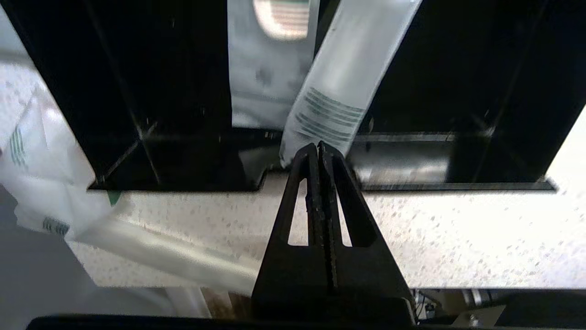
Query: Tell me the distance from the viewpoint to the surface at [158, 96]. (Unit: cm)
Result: Looks like 15.7 centimetres.
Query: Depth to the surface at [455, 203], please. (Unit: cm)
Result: Its depth is about 19.3 centimetres.
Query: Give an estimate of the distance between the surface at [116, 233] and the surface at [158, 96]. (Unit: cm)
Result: 12.4 centimetres or so.
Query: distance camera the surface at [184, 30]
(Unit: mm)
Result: It's 140 millimetres away.
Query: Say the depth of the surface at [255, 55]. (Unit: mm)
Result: Close to 136 millimetres.
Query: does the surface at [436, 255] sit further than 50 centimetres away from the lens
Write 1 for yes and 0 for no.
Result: 0
